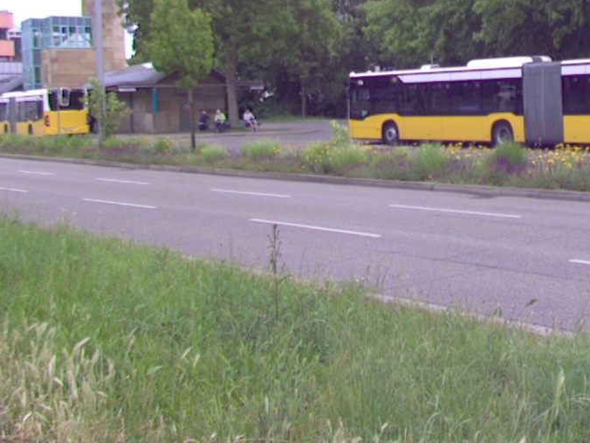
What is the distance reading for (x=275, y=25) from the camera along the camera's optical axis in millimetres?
49780

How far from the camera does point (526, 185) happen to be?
17.0 m

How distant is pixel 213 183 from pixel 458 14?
16.3 m

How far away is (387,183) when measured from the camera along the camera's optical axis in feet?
65.6

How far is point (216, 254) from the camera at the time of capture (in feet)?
33.3

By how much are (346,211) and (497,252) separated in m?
5.56

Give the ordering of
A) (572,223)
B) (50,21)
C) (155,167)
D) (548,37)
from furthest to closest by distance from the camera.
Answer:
(50,21) > (548,37) > (155,167) > (572,223)

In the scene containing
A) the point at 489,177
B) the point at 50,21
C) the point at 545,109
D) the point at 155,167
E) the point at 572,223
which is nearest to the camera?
the point at 572,223

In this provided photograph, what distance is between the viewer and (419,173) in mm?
19675

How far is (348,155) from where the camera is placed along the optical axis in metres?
21.9

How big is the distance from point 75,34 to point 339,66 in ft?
70.3

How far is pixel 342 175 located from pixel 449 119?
1038 centimetres

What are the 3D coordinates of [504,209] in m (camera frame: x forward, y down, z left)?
(14.68, -0.17, -3.57)

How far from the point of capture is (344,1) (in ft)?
243

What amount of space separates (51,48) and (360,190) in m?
56.1

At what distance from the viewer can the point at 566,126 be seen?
26.6 metres

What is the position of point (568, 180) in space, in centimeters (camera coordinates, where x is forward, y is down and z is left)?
(1668, -74, -539)

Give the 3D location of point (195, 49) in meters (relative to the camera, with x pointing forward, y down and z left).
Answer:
(28.68, -5.42, 3.16)

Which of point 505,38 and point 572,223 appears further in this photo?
point 505,38

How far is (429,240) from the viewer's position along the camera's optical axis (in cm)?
1065

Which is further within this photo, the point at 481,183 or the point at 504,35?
the point at 504,35

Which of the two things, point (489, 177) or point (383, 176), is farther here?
point (383, 176)

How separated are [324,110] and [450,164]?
2357 inches
